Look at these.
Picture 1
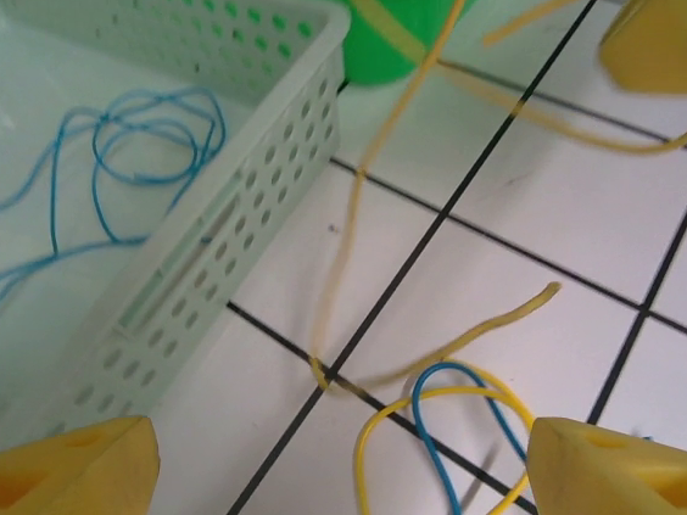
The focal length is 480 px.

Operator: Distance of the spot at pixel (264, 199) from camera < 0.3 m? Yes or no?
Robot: yes
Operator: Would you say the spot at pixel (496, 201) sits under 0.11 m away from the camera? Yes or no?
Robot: no
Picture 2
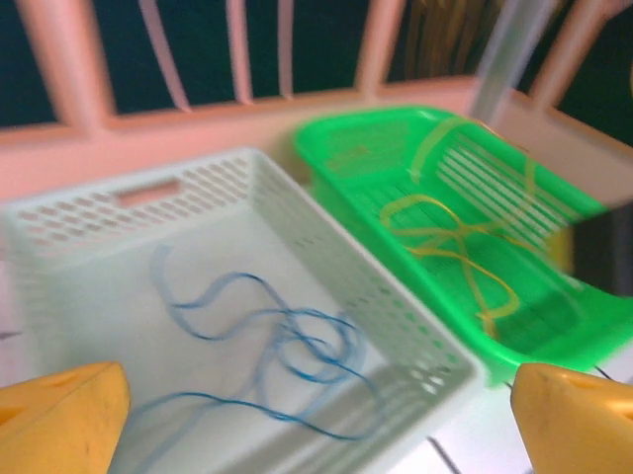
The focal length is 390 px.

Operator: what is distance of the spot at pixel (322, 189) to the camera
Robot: 0.417 m
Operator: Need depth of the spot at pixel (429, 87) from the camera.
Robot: 0.601 m
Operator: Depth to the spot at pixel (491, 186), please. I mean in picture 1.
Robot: 0.254 m
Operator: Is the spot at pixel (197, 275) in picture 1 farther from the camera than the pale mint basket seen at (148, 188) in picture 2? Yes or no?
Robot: no
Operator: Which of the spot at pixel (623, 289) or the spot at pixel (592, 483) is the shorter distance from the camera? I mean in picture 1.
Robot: the spot at pixel (592, 483)
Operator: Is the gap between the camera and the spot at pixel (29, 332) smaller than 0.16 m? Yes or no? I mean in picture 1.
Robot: no
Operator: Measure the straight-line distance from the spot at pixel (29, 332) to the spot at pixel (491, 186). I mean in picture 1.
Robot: 0.249 m
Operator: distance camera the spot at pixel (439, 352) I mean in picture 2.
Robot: 0.298 m
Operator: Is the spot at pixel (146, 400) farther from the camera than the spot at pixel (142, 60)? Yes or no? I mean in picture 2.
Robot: no
